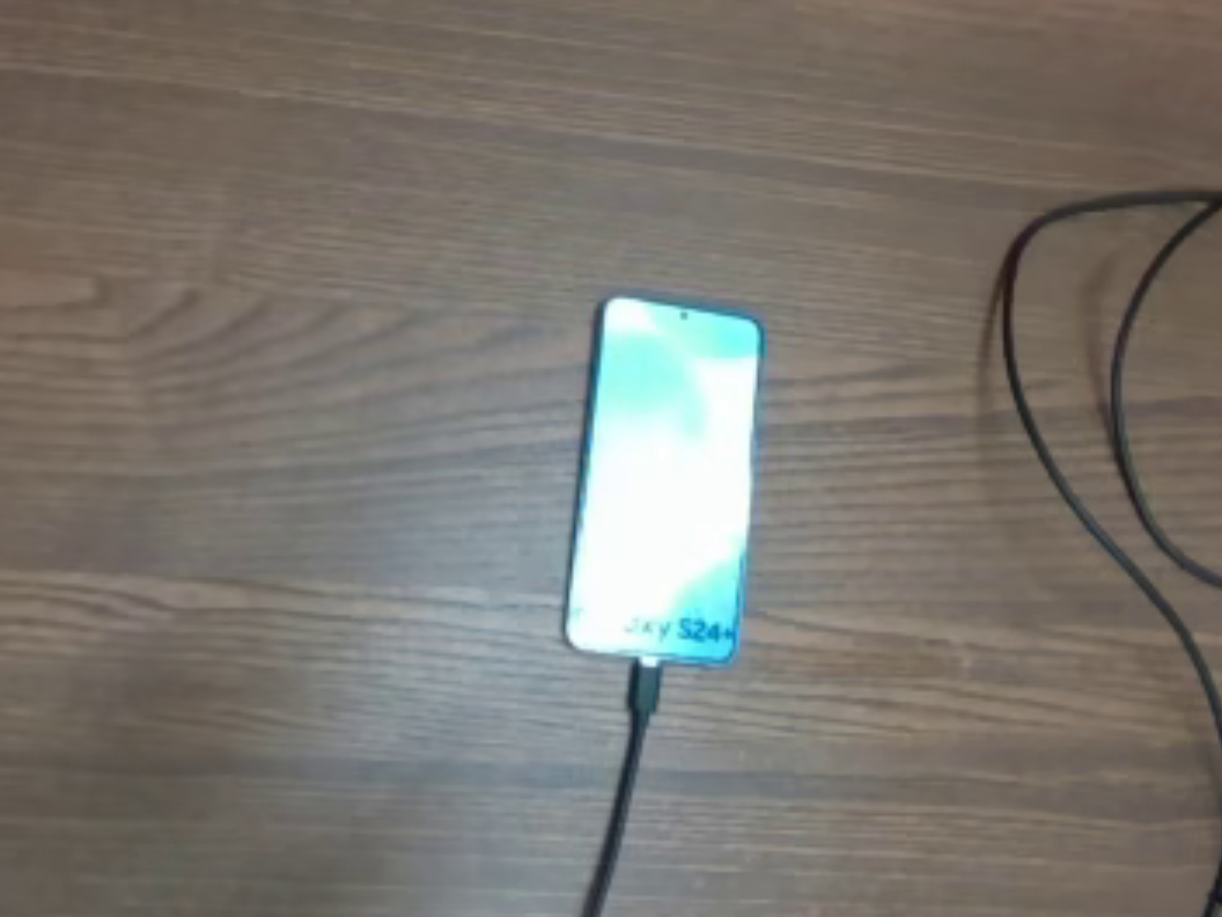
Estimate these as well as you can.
A ruler laid along the phone seen at x=668, y=467 would read about 6.1 in.
The phone seen at x=668, y=467 is approximately 2.9 in in width.
